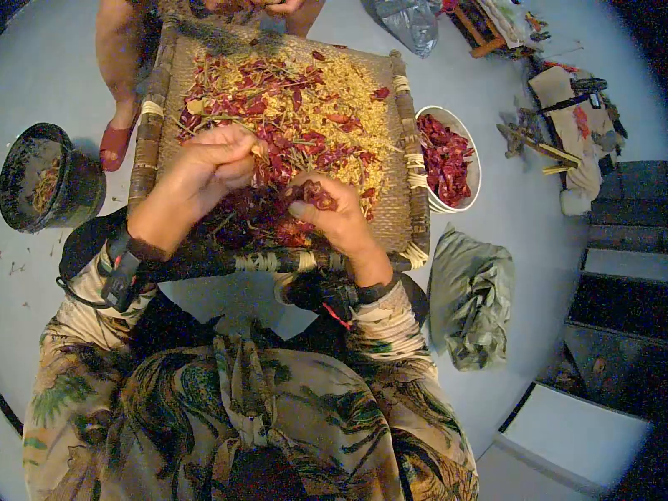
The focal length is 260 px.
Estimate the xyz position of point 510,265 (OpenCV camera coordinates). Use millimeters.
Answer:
(765, 64, 918)

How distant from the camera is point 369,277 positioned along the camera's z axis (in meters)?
0.325

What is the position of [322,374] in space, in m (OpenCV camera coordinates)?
(-0.009, 0.131, 0.250)

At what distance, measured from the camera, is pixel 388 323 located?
1.115 feet

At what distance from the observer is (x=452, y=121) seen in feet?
2.160

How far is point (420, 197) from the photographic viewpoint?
0.530 m

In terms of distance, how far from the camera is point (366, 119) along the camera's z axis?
0.549m

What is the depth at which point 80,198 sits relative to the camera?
461mm

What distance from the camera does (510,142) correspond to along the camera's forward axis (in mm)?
1351

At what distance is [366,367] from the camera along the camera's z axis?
33.8 centimetres

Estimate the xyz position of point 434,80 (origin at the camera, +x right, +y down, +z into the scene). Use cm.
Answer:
(61.4, -96.9, 116.4)

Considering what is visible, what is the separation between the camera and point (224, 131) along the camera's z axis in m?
0.232
